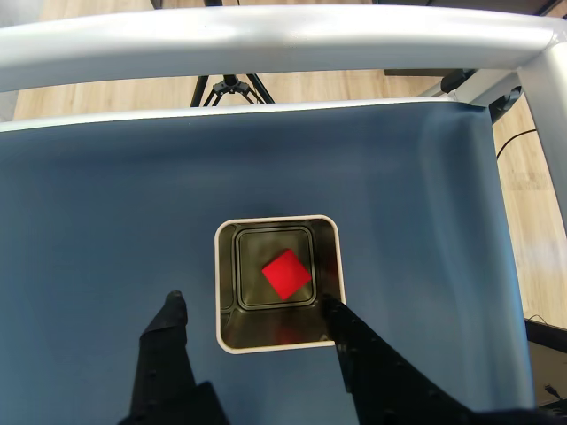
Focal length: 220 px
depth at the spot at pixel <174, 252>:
216 mm
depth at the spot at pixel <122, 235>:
215 mm
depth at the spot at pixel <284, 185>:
217 mm
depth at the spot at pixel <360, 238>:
219 mm
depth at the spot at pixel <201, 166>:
215 mm
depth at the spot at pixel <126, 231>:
215 mm
